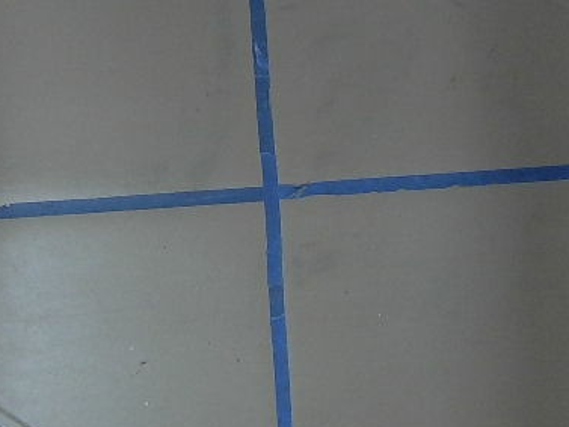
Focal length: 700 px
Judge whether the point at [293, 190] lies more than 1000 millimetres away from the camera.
No
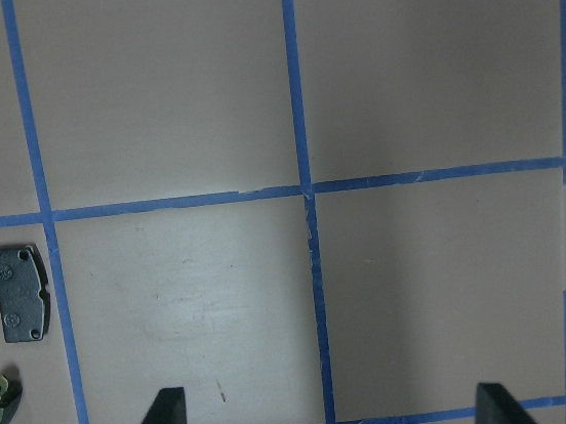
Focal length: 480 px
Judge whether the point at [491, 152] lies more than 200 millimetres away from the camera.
Yes
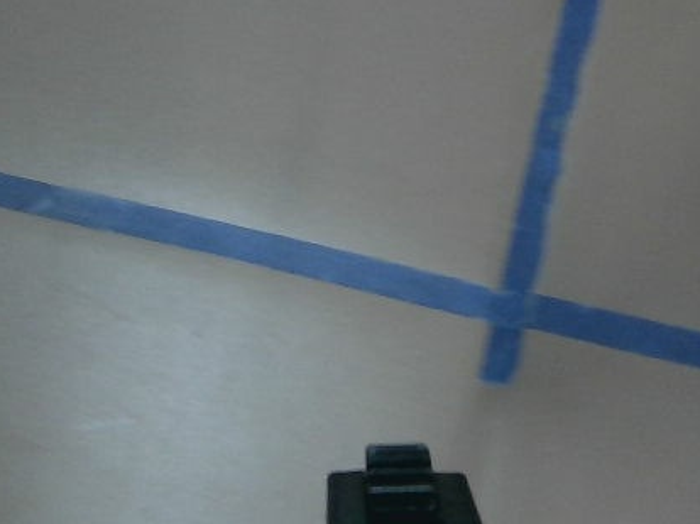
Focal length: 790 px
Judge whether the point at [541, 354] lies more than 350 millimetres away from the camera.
No
